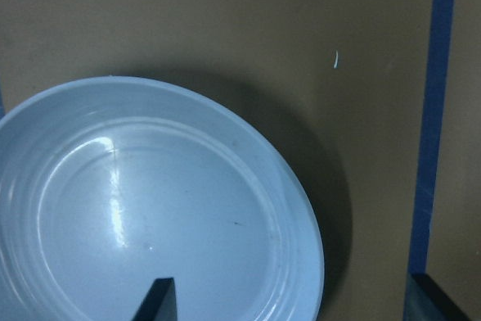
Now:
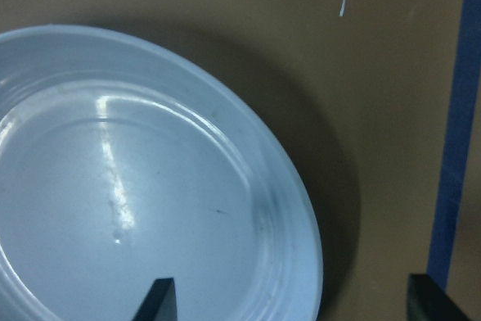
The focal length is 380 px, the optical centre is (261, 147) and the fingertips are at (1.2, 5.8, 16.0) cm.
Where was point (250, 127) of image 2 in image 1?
[265, 154]
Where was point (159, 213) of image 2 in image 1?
[185, 225]
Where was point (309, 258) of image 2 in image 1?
[312, 261]
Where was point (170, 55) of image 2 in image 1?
[200, 97]
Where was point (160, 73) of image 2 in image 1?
[191, 111]
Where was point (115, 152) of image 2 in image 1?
[150, 175]
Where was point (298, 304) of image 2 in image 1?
[303, 300]
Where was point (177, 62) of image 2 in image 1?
[206, 103]
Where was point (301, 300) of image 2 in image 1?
[305, 297]
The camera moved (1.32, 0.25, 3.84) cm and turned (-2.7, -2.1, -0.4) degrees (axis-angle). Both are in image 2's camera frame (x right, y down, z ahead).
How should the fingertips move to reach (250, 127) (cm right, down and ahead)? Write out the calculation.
In image 1: (265, 154)
Lens distortion: small
Corrected for the turn = (265, 154) rotated by (2.7, 2.1, 0.4) degrees = (279, 136)
Parallax in x = 279 − 250 = 29 px
Pixels from centre = 279 − 261 = 18 px
Depth = (focal length × move right − pixels from centre × move ahead) ÷ parallax = (380 × 1.32 − 18 × 3.84) ÷ 29 = (501.6 − 69.12) ÷ 29 = 432.48 ÷ 29 = 14.9 cm
Right of the camera = (x − centre x) × depth ÷ focal length = (250 − 261) × 14.9 ÷ 380 = -0.4 cm
Down from the camera = (y − centre y) × depth ÷ focal length = (127 − 147) × 14.9 ÷ 380 = -0.8 cm
From the fingertips = (right, down, depth) − fingertips = (-0.4, -0.8, 14.9) − (1.2, 5.8, 16.0) = (-1.6, -6.6, -1.1) cm
Would closing now pinch that exact spot? no
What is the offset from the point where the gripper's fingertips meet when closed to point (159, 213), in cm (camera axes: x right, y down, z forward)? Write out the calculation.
In image 1: (185, 225)
Lens distortion: small
Corrected for the turn = (185, 225) rotated by (2.7, 2.1, 0.4) degrees = (199, 206)
Parallax in x = 199 − 159 = 40 px
Pixels from centre = 199 − 261 = -62 px
Depth = (focal length × move right − pixels from centre × move ahead) ÷ parallax = (380 × 1.32 − (-62) × 3.84) ÷ 40 = (501.6 − (-238.08)) ÷ 40 = 739.68 ÷ 40 = 18.5 cm
Right of the camera = (x − centre x) × depth ÷ focal length = (159 − 261) × 18.5 ÷ 380 = -5.0 cm
Down from the camera = (y − centre y) × depth ÷ focal length = (213 − 147) × 18.5 ÷ 380 = 3.2 cm
From the fingertips = (right, down, depth) − fingertips = (-5.0, 3.2, 18.5) − (1.2, 5.8, 16.0) = (-6.2, -2.6, 2.5) cm
Would closing now pinch that exact spot? no
